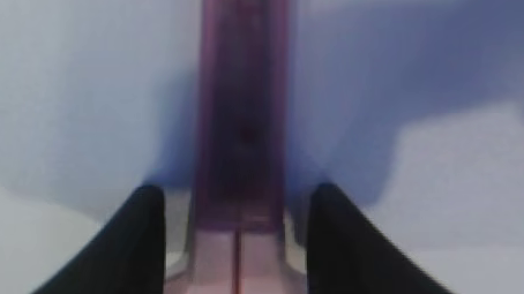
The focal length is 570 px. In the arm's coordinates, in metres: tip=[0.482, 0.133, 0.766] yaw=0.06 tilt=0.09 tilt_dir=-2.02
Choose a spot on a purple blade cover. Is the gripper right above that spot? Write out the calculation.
Purple blade cover: at (245, 49)
Where the gripper would land: (237, 224)
Gap right in the picture ≈ 0.001 m
Gap up in the picture ≈ 0.040 m
Picture right, in the arm's axes = (cos(yaw), sin(yaw)) = (cos(0.06), sin(0.06)) = (0.998, 0.060)
Picture up, in the arm's axes = (-sin(yaw), cos(yaw)) = (-0.060, 0.998)
Move = gap right * picture right + gap up * picture up = 0.001 * (0.998, 0.060) + 0.040 * (-0.060, 0.998) = (-0.001, 0.040) m
Target = tip + move = (0.482, 0.133) + (-0.001, 0.040) = (0.481, 0.173) m
Length of the move = sqrt((-0.001)^2 + 0.040^2) = 0.040 m
Lined up (within 0.02 m)? 0.040 >= 0.02, so no
